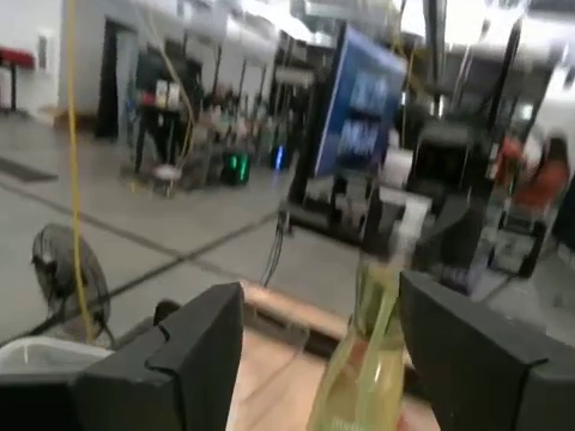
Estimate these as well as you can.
How far is the hanging bottle seen at (365, 347) from where the picture was taken? Report lengths in millimetres.
290 millimetres

In tool terms, how much left/right and up/down until the tool tip points at the hanging bottle seen at (365, 347)? Report lengths in millimetres.
right 53 millimetres, down 134 millimetres

